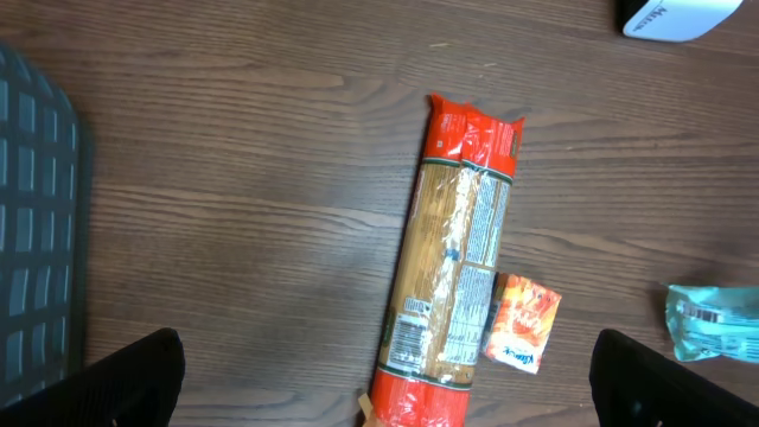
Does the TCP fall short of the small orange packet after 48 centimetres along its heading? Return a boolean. false
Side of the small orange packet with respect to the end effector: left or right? right
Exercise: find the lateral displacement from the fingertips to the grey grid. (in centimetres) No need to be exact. 22 to the left
